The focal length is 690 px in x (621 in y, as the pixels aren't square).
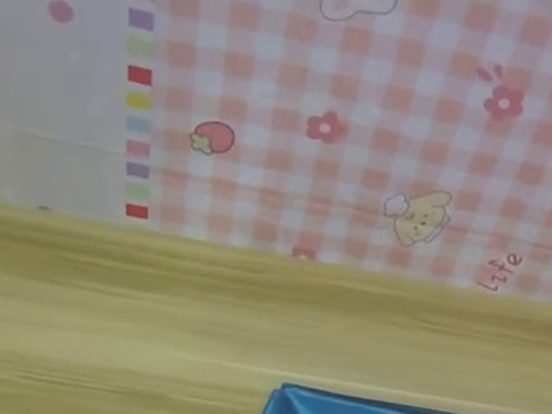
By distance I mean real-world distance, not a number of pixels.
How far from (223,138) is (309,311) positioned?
7.76 inches

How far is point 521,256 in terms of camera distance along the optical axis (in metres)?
0.680

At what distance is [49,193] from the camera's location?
0.746m

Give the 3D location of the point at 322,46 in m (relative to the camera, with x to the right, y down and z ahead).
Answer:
(0.041, -0.150, 0.600)

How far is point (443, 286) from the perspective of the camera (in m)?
0.704

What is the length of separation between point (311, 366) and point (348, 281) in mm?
138

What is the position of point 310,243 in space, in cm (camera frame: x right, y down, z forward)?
(3.6, 4.2, 72.7)

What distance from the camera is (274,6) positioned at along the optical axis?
1.937 ft

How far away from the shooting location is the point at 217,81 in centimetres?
63.7

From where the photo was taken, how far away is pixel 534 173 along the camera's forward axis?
62.3 cm

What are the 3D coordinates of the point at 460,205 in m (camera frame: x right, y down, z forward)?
(0.180, -0.003, 0.663)

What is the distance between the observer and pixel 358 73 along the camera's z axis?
0.610 metres

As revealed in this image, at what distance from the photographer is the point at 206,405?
1.781 feet

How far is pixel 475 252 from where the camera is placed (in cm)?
69.1
